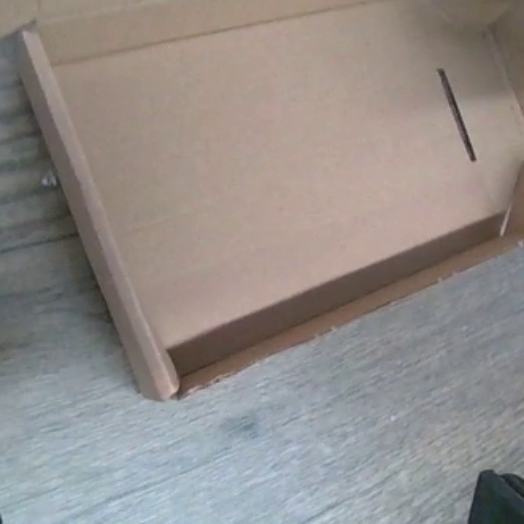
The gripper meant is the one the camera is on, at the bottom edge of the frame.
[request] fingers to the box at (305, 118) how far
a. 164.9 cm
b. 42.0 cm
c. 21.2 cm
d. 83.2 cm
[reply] c. 21.2 cm
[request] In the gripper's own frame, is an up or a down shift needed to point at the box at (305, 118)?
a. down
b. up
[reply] b. up
